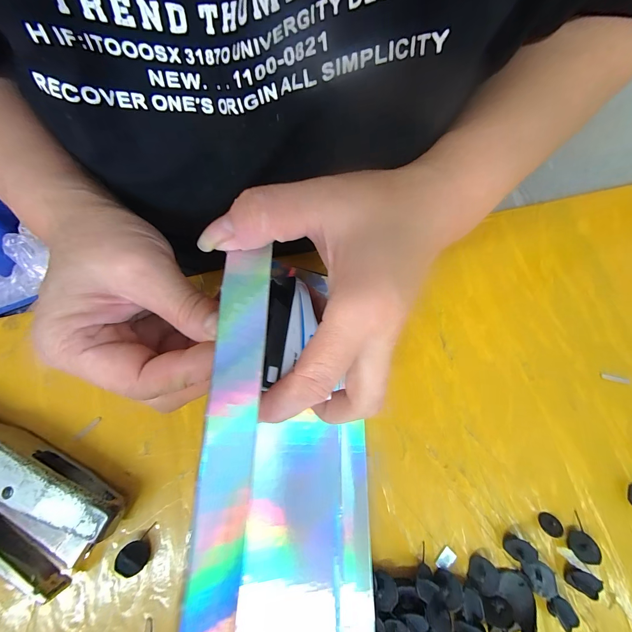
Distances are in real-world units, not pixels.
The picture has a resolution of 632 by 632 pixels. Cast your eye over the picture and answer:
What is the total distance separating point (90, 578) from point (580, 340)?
1.252 feet

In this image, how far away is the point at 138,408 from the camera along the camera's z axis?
209 millimetres

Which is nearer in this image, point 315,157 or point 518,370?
point 315,157

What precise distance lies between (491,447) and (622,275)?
19.5cm

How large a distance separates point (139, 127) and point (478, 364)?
27.0cm

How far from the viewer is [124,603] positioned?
0.175m

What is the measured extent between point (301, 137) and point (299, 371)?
0.130m

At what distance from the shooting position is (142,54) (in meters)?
0.144

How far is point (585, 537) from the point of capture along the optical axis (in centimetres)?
18.7

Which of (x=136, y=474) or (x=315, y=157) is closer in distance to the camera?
(x=315, y=157)

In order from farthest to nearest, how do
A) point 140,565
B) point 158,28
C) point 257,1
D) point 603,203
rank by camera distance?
point 603,203, point 140,565, point 158,28, point 257,1

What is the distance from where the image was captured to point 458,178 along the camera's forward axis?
0.144 meters

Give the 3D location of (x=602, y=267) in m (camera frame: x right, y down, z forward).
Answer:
(0.248, -0.042, 0.250)

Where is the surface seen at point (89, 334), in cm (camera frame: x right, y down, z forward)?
(-9.6, 0.8, 12.3)

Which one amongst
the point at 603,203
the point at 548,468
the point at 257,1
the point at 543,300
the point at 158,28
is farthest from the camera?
the point at 603,203

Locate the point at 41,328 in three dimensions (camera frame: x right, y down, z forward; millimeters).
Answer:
(-114, 5, 120)

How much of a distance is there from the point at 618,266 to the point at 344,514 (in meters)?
0.305

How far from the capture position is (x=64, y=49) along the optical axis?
12.7 centimetres

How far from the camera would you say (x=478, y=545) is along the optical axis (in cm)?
18.9

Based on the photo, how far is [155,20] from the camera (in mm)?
138

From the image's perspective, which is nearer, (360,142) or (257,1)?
(257,1)

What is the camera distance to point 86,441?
19.6 centimetres

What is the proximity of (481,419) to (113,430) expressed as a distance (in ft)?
0.859
